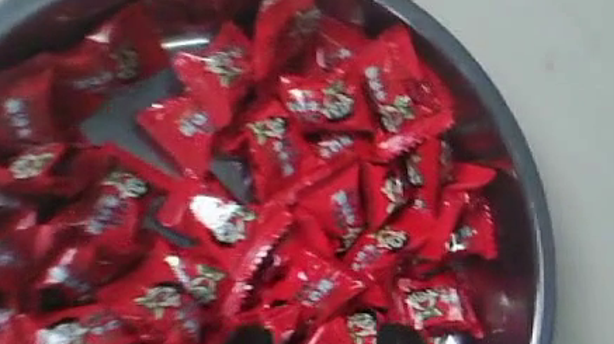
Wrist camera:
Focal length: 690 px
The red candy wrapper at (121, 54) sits 10 inches from the camera.
